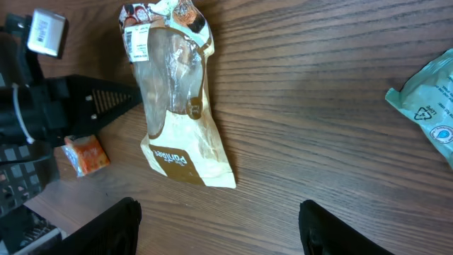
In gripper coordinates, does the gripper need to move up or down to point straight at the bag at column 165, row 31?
It's up.
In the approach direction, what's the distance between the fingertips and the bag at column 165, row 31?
Still 7.3in.
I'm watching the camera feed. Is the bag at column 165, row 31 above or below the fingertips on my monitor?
The bag at column 165, row 31 appears above the fingertips in the camera image.
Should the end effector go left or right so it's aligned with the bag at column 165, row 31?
I'm going with left.
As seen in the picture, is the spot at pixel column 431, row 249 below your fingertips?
Yes.
